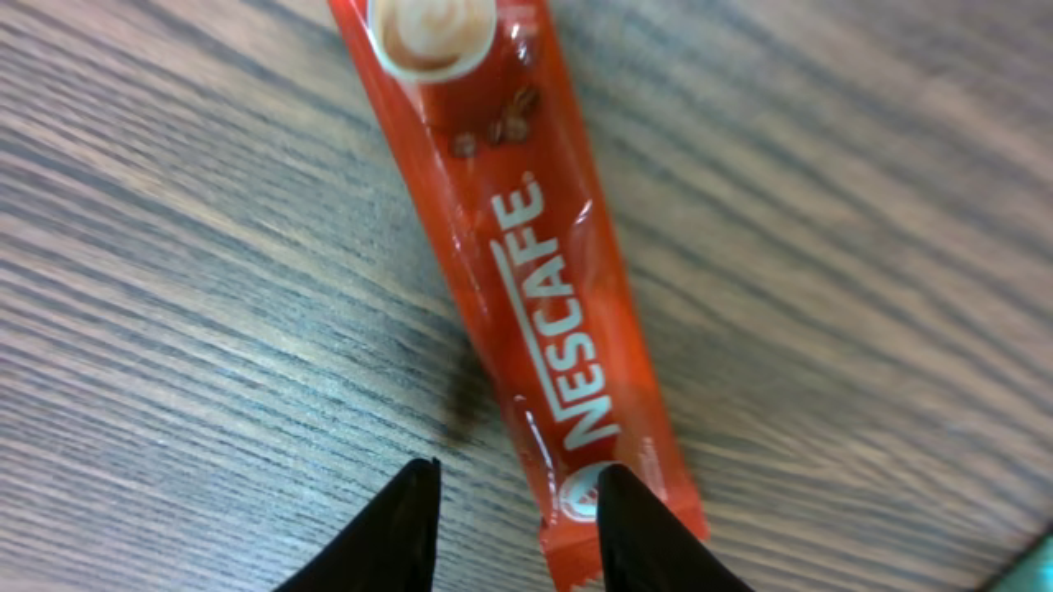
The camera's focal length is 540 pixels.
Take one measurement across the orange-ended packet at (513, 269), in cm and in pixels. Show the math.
True size ≈ 2.9 cm
Edges: (453, 293), (611, 232)
Size in the image = √((611 − 453)² + (293 − 232)²) = 169 px
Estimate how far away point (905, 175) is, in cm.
9.2
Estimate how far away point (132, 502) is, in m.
0.11
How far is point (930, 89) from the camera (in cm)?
8.7
